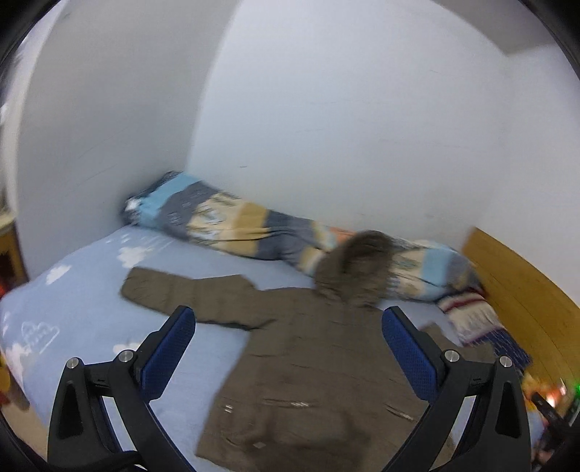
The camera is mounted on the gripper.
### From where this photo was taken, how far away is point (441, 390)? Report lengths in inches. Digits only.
1.8

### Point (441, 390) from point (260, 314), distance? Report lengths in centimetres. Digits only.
51.7

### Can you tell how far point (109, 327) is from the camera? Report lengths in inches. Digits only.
14.2

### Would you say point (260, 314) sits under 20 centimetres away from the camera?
No

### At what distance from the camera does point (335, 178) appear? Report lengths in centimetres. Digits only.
119.2

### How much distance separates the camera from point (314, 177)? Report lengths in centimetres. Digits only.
120.5

